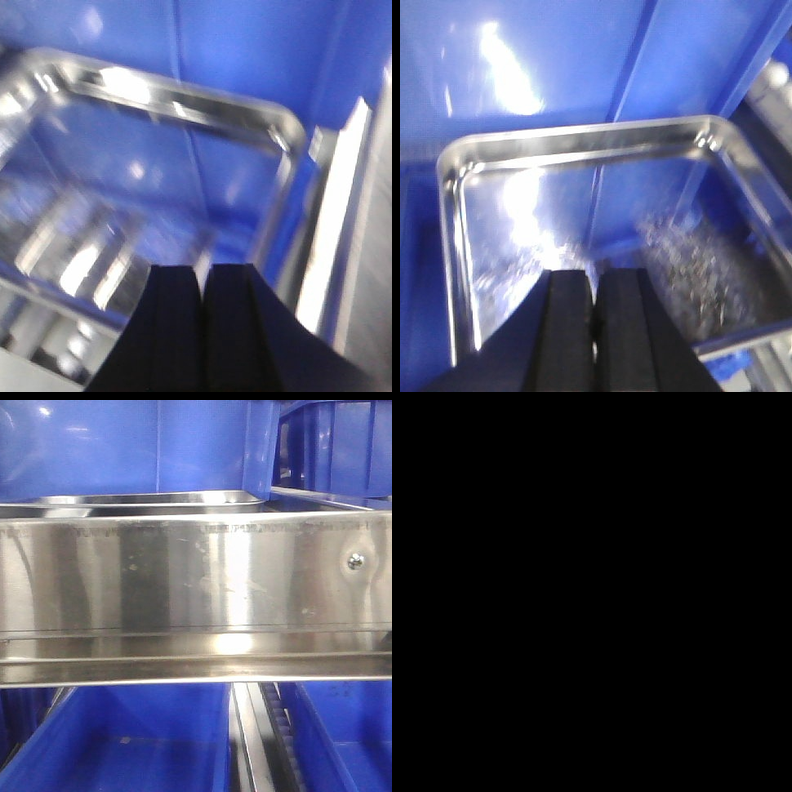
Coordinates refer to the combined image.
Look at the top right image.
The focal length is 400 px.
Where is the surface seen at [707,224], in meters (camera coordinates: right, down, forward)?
(0.088, 0.022, 0.325)

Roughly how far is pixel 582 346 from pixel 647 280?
0.105 ft

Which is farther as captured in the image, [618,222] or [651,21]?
[618,222]

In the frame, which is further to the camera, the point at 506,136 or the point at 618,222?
the point at 618,222

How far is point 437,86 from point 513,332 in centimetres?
21.0

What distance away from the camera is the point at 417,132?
11.26 inches

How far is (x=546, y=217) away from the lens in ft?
1.023

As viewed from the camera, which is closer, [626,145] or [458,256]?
[458,256]

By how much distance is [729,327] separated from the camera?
0.354 m

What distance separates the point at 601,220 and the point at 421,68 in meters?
0.203

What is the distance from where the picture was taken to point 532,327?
9.2 cm

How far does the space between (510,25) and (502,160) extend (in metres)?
0.112

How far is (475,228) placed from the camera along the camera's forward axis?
28.5 centimetres

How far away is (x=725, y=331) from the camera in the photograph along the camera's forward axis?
0.347 meters

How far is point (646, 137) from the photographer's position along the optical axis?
13.56 inches

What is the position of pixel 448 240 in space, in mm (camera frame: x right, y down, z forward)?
(-96, 29, 262)

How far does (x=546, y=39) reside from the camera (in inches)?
9.64

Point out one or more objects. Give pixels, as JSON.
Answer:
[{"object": "silver tray", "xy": [646, 229]}]
